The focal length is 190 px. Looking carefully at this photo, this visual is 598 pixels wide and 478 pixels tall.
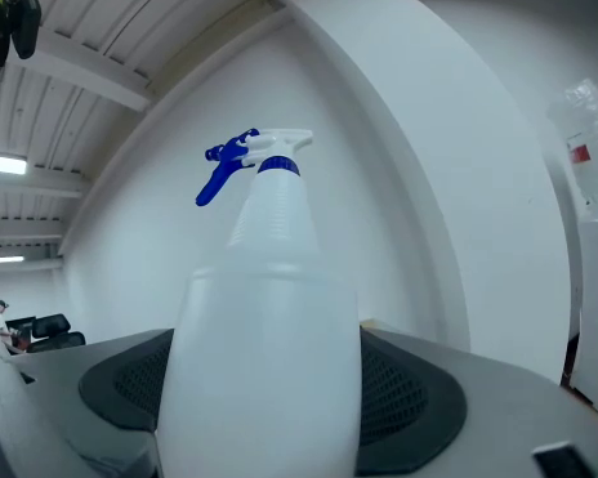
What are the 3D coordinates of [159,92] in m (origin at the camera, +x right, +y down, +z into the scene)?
(-1.192, -1.317, 1.178)

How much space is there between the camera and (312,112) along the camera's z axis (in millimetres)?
980

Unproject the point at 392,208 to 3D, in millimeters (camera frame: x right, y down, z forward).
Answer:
(448, -143, 902)

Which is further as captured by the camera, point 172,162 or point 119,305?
point 119,305

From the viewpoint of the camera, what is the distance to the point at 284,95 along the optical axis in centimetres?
101.8

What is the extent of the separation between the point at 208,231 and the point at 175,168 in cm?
61.5

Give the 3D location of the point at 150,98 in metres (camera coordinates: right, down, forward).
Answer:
(-1.296, -1.281, 1.185)

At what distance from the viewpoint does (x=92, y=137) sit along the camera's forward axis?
4.323 ft

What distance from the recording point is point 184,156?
48.55 inches

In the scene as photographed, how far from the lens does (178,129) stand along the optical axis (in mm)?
1250

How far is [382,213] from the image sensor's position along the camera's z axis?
916mm

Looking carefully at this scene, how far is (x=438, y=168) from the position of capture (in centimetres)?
61.1

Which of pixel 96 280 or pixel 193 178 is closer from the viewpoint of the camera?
pixel 193 178

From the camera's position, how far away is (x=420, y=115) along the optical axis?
613 mm

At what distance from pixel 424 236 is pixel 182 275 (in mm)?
1531

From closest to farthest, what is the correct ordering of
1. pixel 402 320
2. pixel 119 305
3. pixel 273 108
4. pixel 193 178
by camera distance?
1. pixel 402 320
2. pixel 273 108
3. pixel 193 178
4. pixel 119 305

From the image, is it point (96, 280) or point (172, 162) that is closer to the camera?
point (172, 162)

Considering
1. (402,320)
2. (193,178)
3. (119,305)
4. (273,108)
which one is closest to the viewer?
(402,320)

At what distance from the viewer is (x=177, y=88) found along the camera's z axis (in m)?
1.138

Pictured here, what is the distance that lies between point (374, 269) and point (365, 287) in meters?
0.099

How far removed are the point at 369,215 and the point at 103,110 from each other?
2.634 m

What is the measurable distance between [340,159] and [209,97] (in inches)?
44.21

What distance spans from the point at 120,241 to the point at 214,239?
1.338m
